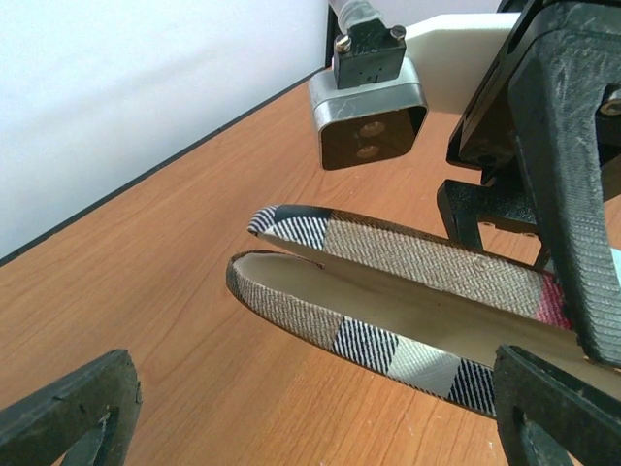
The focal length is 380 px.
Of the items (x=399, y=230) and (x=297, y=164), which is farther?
(x=297, y=164)

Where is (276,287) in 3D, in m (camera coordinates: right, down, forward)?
(-0.009, 0.016, 0.114)

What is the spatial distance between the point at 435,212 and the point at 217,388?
29.7 cm

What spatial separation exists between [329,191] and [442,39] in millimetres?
324

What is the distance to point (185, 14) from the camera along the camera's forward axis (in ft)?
1.586

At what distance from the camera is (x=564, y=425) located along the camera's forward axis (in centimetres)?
6.7

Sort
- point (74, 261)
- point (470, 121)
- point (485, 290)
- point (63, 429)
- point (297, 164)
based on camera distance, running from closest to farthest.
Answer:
1. point (63, 429)
2. point (485, 290)
3. point (470, 121)
4. point (74, 261)
5. point (297, 164)

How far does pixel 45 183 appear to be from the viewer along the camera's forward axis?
0.408 meters

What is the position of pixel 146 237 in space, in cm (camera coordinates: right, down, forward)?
(-16.6, 0.3, 38.9)

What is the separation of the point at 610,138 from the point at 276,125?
0.505 m

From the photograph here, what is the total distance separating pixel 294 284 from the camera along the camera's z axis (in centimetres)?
11.4

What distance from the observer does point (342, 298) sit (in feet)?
0.363

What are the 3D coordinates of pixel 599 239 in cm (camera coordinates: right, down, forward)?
(6.9, 0.1, 8.9)

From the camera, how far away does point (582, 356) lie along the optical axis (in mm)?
101

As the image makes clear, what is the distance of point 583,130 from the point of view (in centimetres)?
9.3

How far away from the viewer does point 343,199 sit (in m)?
0.445

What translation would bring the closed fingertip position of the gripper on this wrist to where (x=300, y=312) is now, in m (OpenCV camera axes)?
(-0.003, -0.012, 0.015)

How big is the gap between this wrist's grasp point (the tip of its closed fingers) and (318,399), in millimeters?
194

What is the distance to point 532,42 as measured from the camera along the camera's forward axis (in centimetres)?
10.2

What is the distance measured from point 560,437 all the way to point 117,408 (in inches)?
3.59

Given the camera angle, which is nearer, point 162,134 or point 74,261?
point 74,261

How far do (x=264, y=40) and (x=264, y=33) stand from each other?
0.034ft

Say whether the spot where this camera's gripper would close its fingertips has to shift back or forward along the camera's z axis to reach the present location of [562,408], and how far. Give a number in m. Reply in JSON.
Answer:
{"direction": "back", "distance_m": 0.028}

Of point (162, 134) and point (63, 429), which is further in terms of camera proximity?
point (162, 134)

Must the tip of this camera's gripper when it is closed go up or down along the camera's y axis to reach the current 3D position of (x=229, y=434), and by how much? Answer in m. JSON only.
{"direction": "down", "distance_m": 0.098}

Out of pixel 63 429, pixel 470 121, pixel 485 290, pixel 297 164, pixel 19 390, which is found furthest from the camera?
pixel 297 164
